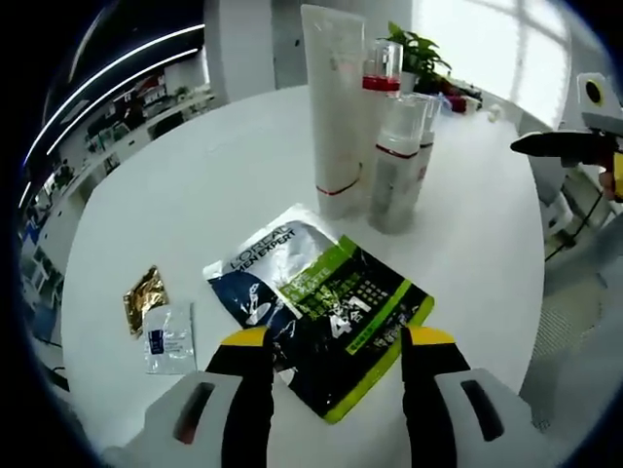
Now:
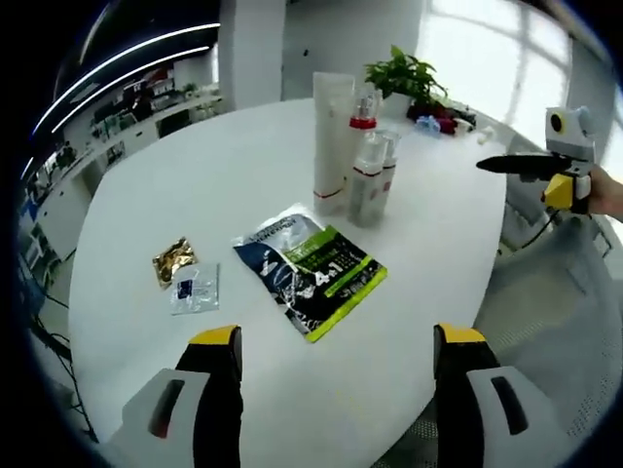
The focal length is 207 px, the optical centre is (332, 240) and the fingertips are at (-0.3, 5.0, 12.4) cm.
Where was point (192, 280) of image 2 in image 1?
[163, 330]
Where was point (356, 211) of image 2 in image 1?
[380, 211]
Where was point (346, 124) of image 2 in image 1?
[356, 84]
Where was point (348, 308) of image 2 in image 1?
[383, 368]
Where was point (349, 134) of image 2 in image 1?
[364, 97]
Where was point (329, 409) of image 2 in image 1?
out of view
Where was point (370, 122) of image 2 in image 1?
[390, 82]
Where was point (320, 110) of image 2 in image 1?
[317, 59]
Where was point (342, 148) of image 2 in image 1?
[354, 119]
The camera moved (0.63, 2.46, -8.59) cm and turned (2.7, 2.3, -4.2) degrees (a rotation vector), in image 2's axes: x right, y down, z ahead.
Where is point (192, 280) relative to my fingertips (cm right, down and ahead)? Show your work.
Same point in image 1: (163, 330)
Lens distortion: too large to triangulate
Depth by eye ≈ 20.0 cm
Right of the camera ≈ -16.5 cm
Down from the camera ≈ 4.7 cm
From the fingertips = (right, down, depth) − fingertips = (-16.5, 4.7, 20.0) − (-0.3, 5.0, 12.4) = (-16.2, -0.3, 7.6) cm
Between the fingers? no
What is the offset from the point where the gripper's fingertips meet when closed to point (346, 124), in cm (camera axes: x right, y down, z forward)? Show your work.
Same point in image 1: (356, 84)
Lens distortion: too large to triangulate
Depth by eye ≈ 21.2 cm
Right of the camera ≈ 1.6 cm
Down from the camera ≈ -13.4 cm
From the fingertips = (right, down, depth) − fingertips = (1.6, -13.4, 21.2) − (-0.3, 5.0, 12.4) = (1.9, -18.4, 8.8) cm
Between the fingers? no
